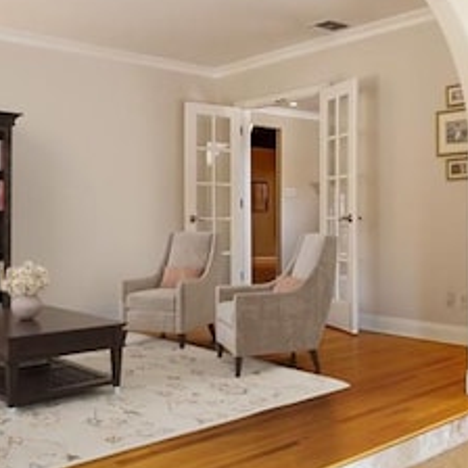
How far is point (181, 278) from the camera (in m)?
5.414
